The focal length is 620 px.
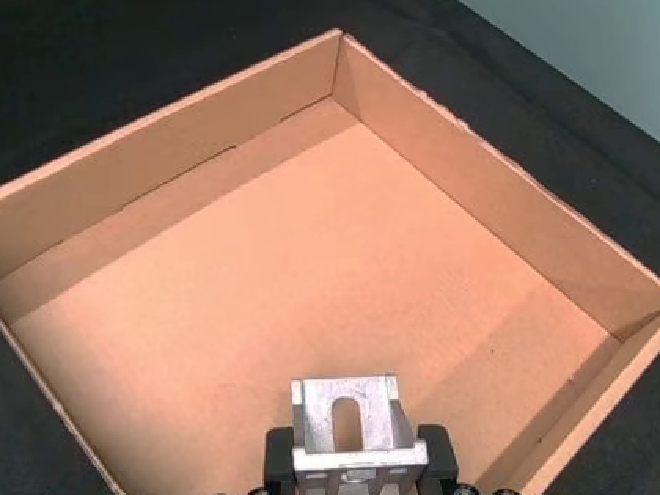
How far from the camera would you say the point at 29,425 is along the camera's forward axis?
215 mm

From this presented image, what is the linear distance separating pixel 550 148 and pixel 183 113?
0.198 m

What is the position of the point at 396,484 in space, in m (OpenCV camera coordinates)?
(0.017, 0.060, 0.156)

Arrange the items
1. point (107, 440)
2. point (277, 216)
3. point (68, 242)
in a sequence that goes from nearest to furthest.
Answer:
point (107, 440), point (68, 242), point (277, 216)

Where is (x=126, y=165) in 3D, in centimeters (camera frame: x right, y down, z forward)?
(-8.5, -3.4, 25.7)

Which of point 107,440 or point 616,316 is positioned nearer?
point 107,440

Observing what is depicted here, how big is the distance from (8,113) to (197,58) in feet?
0.334

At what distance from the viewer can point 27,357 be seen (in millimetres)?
206

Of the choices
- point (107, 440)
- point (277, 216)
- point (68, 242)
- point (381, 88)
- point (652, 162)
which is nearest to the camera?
point (107, 440)

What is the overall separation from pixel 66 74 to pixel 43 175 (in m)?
0.111

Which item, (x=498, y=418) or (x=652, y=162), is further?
(x=652, y=162)

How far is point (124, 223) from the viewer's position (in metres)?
0.266

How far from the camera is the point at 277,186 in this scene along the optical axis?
0.958ft

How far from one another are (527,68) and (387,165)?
0.421 feet

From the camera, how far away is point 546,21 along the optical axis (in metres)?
0.671

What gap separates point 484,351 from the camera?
0.852 feet

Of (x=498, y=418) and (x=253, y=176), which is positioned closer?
(x=498, y=418)

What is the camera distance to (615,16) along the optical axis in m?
0.613

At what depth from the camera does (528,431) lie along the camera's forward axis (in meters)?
0.242

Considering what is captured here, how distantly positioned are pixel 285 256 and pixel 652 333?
14.7 centimetres

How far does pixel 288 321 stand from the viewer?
0.253 m

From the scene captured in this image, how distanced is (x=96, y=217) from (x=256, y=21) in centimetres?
16.8

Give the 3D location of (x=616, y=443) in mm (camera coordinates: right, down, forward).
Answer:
(113, 78, 247)
